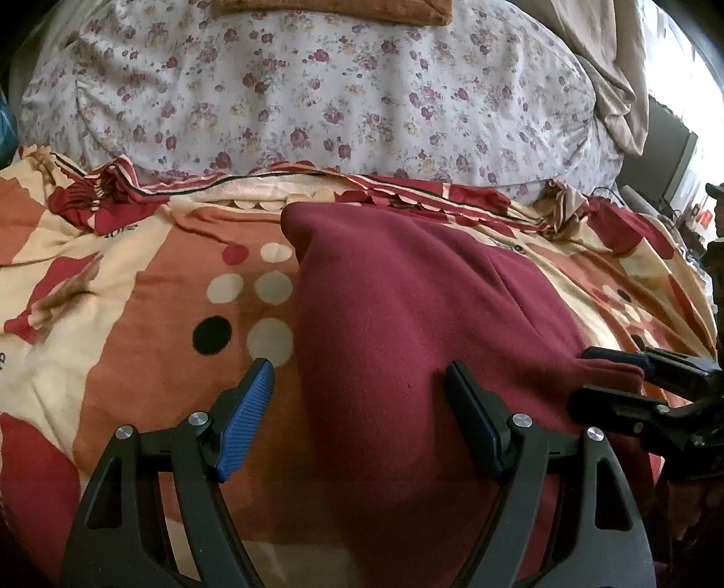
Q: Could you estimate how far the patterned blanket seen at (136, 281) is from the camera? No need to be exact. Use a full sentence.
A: The z-distance from the camera to the patterned blanket seen at (136, 281) is 181 millimeters.
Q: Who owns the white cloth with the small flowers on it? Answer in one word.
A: Unknown
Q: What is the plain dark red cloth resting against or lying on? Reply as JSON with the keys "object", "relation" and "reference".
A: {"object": "plain dark red cloth", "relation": "on", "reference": "orange and cream patterned bedding"}
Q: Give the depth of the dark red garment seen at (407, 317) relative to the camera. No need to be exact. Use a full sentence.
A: The camera is separated from the dark red garment seen at (407, 317) by 121 millimeters.
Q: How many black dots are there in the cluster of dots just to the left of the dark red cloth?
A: There is one black dot in that cluster.
